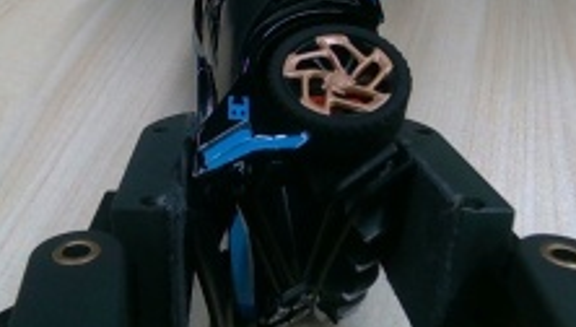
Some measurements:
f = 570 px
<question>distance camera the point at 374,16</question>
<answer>Maybe 0.093 metres.</answer>
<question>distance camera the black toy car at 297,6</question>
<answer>Maybe 0.090 metres.</answer>
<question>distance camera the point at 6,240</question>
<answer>Maybe 0.137 metres.</answer>
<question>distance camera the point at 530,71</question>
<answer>Maybe 0.178 metres.</answer>
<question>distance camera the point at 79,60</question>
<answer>Maybe 0.172 metres.</answer>
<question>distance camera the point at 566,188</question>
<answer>Maybe 0.155 metres.</answer>
